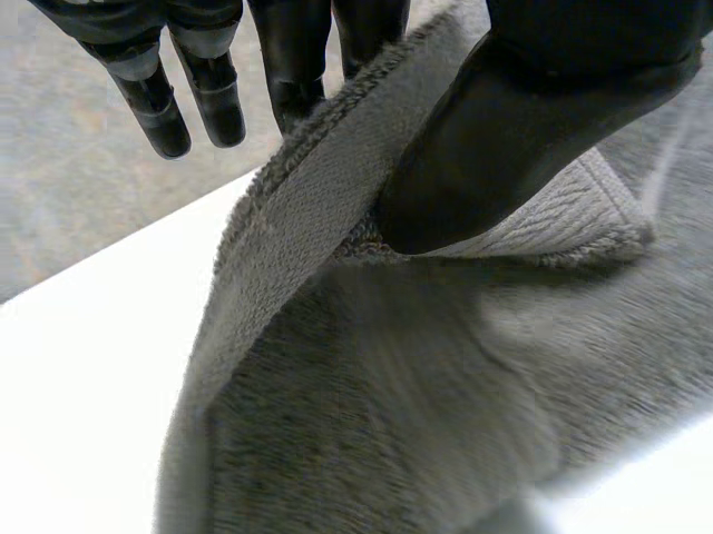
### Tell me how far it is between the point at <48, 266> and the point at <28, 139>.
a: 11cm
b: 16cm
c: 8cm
b

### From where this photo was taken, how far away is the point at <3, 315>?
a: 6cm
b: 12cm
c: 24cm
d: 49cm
d

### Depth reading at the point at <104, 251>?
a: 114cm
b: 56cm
b

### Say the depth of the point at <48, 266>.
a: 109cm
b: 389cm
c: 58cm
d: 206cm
c

